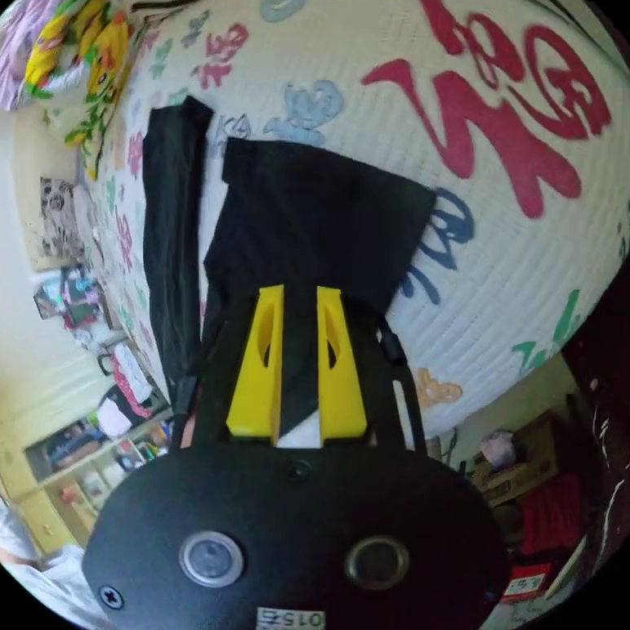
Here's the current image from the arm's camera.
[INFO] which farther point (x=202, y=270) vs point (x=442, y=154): point (x=202, y=270)
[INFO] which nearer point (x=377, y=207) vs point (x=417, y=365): point (x=377, y=207)
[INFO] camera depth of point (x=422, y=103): 105 millimeters
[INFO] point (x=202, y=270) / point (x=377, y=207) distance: 269 millimeters
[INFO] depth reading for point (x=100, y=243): 881 millimeters
